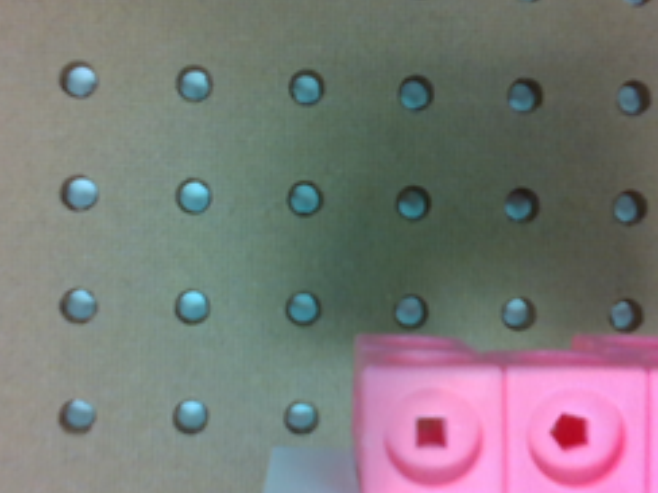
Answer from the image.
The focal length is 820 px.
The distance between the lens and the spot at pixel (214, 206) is 18.9 cm.
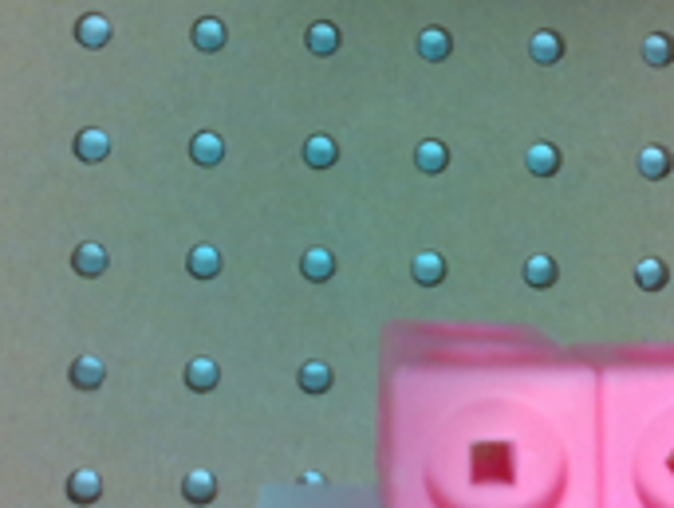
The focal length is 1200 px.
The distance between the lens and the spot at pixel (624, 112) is 27.1 cm.
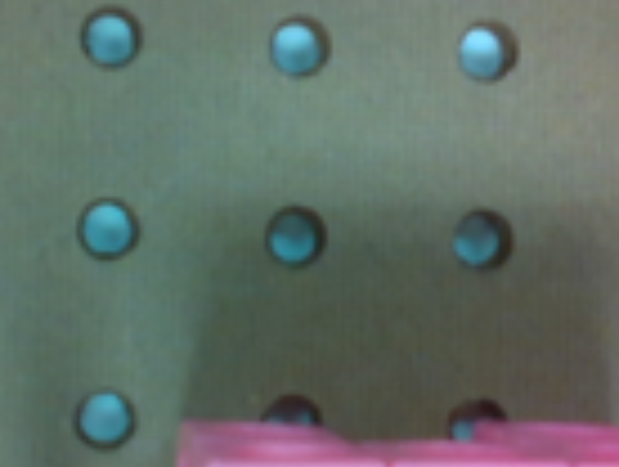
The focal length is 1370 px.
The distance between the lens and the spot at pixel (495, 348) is 18.9 cm.
